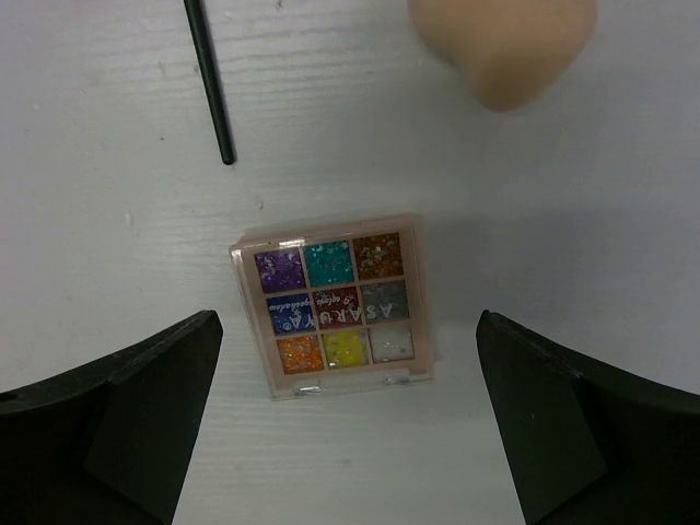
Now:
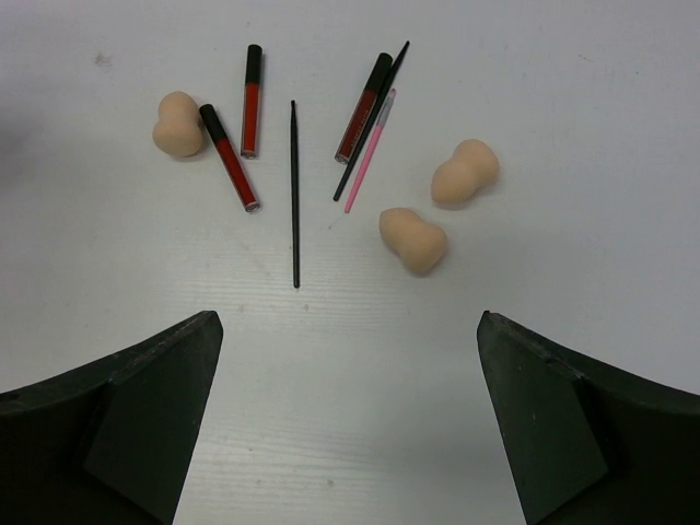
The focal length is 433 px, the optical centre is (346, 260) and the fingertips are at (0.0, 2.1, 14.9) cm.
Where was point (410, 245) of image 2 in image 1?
[493, 59]
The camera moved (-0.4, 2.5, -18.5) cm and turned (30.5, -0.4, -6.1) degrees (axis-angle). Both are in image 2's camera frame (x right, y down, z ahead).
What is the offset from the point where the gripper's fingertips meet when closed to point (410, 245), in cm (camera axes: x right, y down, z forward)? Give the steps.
Match in image 1: (493, 59)
Lens distortion: small
With the camera's turn undone = (493, 59) rotated by (-30.5, 0.4, 6.1) degrees = (491, 317)
Shift in x = 491 - 410 = 81 px
Pixels from centre = 491 - 346 = 145 px
Depth = (focal length * move right - pixels from centre * move ahead) / shift = (433 * (-0.4) - 145 * (-18.5)) / 81 = (-173.2 - (-2682.5)) / 81 = 2509.3 / 81 = 31.0 cm
Right of the camera = (x - centre x) * depth / focal length = (410 - 346) * 31.0 / 433 = 4.6 cm
Down from the camera = (y - centre y) * depth / focal length = (245 - 260) * 31.0 / 433 = -1.1 cm
From the fingertips = (right, down, depth) - fingertips = (4.6, -1.1, 31.0) - (0.0, 2.1, 14.9) = (4.6, -3.2, 16.1) cm
Between the fingers? no
